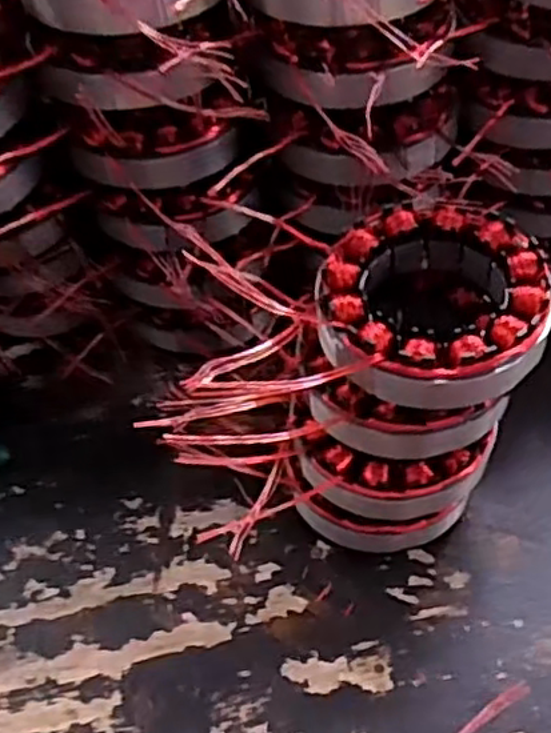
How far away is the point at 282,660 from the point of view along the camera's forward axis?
0.34m

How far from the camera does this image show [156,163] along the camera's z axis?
362 mm

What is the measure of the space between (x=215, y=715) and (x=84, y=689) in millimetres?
58

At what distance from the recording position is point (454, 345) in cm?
28.1

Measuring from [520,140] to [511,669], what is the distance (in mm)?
242

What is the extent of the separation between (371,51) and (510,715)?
0.905ft

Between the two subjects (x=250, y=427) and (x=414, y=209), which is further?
(x=250, y=427)

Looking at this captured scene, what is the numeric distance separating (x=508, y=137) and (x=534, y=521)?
0.598ft

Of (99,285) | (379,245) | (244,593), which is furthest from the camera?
(99,285)

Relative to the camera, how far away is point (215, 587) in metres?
0.36

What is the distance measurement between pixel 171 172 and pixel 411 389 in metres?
0.15

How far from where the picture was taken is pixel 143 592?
1.193ft

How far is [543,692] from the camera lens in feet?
1.05

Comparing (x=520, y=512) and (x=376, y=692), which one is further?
(x=520, y=512)

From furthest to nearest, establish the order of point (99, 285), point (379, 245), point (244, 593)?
point (99, 285)
point (244, 593)
point (379, 245)

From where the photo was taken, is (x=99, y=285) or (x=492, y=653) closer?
(x=492, y=653)

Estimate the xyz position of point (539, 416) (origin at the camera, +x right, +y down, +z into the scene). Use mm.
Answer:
(137, 26, 408)

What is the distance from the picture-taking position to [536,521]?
1.215ft

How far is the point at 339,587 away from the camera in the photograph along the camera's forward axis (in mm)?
357

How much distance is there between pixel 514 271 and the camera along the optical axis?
0.982ft

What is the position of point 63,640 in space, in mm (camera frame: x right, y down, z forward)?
(-92, 120, 349)

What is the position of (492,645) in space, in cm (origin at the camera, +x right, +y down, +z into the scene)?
(9.4, 12.1, 33.4)

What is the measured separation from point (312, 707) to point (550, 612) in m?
0.11
